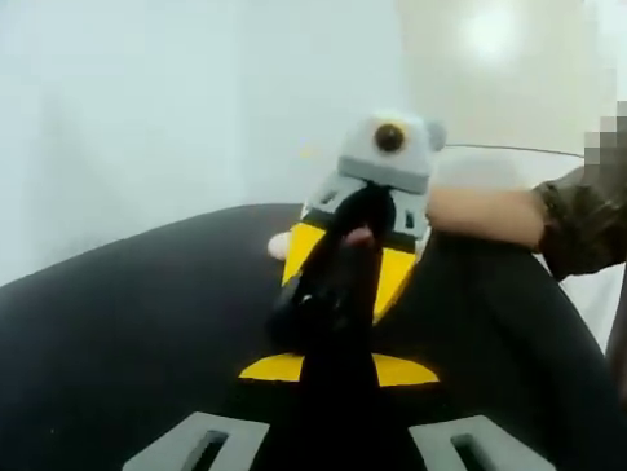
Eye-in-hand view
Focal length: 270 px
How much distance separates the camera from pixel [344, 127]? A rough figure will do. roughly 65 cm
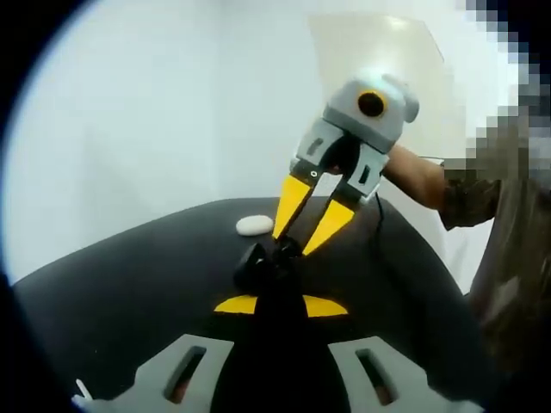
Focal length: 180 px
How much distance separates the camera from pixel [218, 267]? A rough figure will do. roughly 20 cm
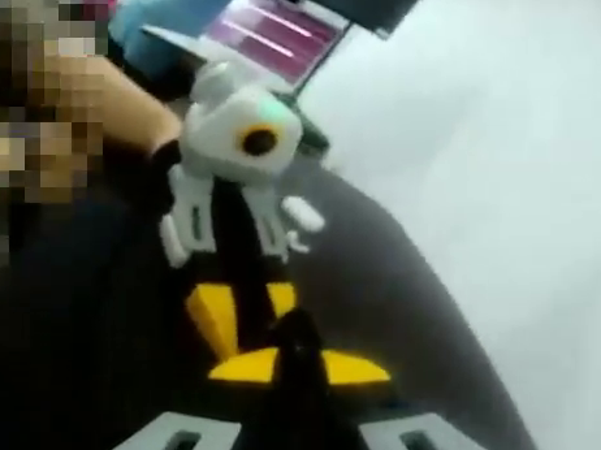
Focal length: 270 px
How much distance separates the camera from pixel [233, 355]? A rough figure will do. roughly 14 cm
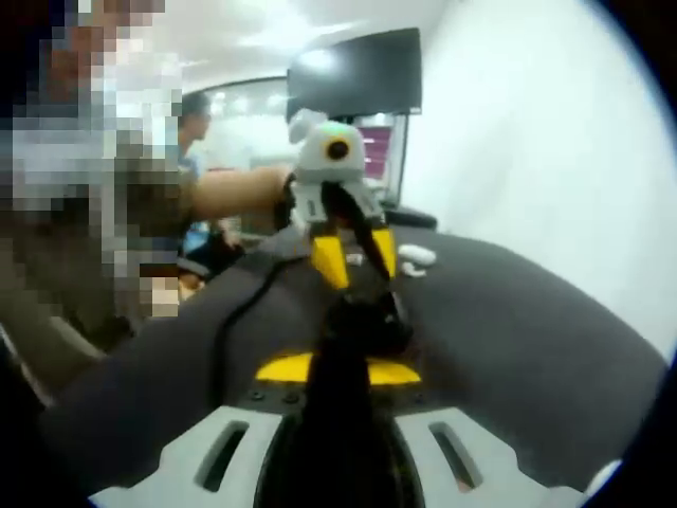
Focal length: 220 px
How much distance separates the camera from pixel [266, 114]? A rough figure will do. roughly 240 cm
